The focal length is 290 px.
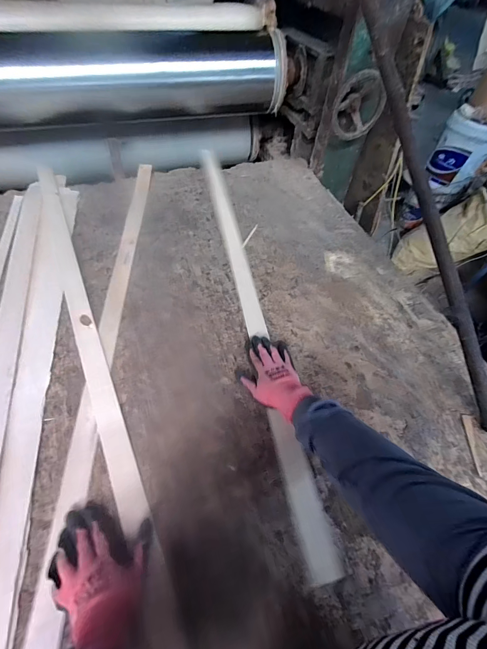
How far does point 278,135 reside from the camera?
1316 mm

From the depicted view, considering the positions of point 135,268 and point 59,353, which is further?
point 135,268

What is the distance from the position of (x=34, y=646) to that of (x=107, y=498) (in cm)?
16.3

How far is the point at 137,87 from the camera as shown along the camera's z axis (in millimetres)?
968

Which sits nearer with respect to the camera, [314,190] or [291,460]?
[291,460]

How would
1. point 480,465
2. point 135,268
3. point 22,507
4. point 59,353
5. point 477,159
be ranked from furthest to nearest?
point 477,159 → point 135,268 → point 59,353 → point 480,465 → point 22,507

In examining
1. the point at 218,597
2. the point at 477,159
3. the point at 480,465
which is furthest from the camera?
the point at 477,159

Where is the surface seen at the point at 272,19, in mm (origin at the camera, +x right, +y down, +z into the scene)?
(87, -916, 864)

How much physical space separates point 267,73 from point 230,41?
152 mm

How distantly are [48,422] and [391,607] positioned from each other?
1.954 ft

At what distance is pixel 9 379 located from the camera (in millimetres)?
541

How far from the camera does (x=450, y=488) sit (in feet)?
0.925

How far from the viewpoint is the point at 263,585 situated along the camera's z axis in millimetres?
392

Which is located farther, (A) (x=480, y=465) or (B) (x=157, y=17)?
(B) (x=157, y=17)

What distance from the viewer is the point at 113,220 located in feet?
2.757

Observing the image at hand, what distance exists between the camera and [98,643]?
322 mm

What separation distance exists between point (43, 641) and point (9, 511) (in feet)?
0.555

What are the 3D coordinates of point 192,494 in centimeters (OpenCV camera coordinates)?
(-8.0, 26.7, 45.3)

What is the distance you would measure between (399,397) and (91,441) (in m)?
0.573

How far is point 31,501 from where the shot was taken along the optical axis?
44.0 cm

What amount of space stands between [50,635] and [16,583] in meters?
0.081

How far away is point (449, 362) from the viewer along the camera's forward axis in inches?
24.01

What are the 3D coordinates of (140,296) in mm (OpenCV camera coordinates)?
(-242, -66, 679)
